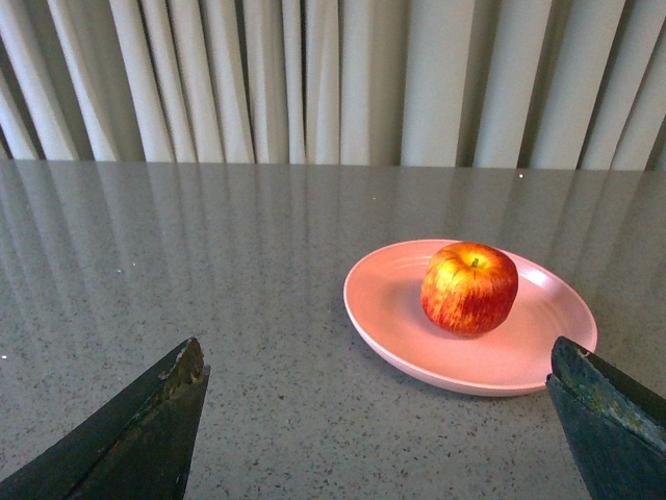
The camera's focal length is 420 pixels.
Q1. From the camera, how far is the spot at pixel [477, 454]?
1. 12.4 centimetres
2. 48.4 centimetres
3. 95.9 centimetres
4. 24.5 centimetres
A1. 4

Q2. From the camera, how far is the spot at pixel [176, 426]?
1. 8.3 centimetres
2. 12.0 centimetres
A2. 1

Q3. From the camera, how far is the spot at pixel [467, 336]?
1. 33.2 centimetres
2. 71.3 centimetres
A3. 1

